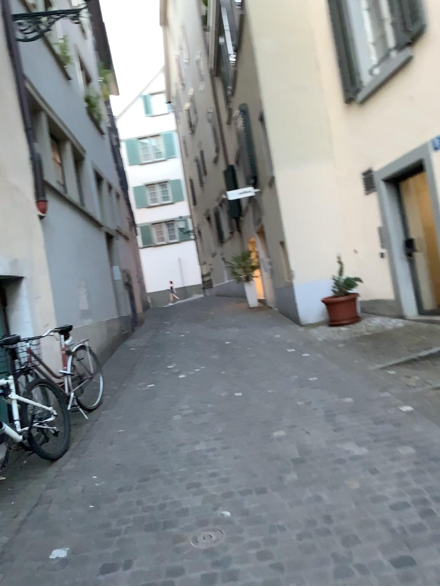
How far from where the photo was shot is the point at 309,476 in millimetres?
2885

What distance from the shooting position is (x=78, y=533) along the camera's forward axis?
2641 mm

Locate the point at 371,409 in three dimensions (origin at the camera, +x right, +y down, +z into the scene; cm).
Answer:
(119, 96, 380)

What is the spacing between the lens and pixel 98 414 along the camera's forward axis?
4.89 m

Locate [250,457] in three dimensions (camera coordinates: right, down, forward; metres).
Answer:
(0.21, 1.15, 3.27)

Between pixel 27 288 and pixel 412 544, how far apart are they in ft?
12.8

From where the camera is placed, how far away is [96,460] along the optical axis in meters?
3.65

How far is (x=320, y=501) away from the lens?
8.51 feet

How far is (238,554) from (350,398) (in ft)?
7.02

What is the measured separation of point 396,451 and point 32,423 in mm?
2559

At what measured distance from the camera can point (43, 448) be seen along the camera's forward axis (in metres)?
3.77

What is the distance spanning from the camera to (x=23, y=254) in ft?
15.4

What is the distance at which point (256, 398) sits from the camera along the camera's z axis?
15.0 ft

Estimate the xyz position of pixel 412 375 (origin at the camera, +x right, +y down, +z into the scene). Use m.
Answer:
(1.78, 0.82, 4.48)

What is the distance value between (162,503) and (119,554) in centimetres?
46

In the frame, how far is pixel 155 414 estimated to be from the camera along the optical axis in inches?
181
